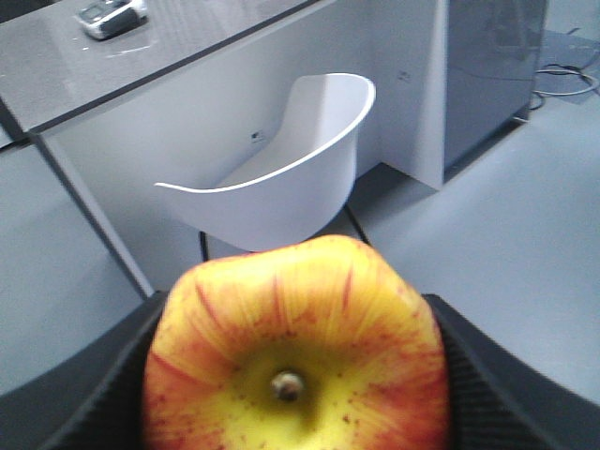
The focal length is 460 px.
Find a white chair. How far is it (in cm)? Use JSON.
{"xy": [281, 177], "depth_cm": 90.1}
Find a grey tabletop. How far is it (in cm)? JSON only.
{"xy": [187, 56], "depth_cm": 95.9}
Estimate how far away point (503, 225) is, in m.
1.689
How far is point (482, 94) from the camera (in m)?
1.790
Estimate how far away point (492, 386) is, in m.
0.076
